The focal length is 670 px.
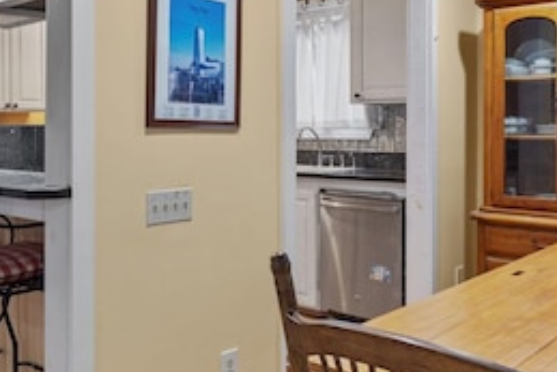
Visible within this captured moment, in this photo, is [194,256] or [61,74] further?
[194,256]

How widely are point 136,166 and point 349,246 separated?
224 cm

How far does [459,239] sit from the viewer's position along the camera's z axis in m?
3.93

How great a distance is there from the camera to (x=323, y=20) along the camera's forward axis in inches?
189

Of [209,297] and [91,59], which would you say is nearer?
[91,59]

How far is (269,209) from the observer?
2651mm

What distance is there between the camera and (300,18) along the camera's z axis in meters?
4.91

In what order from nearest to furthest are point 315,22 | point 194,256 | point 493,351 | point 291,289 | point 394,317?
point 291,289 → point 493,351 → point 394,317 → point 194,256 → point 315,22

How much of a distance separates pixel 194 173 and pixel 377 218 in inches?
74.2

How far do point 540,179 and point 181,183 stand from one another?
2111mm

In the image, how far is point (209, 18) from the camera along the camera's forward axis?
91.3 inches

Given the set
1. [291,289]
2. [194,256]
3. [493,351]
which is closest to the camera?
[291,289]

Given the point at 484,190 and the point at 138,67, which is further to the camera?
the point at 484,190

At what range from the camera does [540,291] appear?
5.86 ft

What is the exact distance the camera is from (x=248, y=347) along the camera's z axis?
2615 mm

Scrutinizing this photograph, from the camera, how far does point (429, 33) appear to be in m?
3.53

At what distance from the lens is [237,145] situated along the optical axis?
249 cm

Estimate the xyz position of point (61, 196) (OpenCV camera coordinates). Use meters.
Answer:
(-0.63, 0.03, 1.93)

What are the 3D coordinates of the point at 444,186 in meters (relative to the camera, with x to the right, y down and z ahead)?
(0.92, -0.01, 3.74)

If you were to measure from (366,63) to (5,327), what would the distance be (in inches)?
101

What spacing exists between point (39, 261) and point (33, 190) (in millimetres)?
399

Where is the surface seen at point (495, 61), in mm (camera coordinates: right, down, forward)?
(1169, -680, 3564)

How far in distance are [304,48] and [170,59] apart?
113 inches
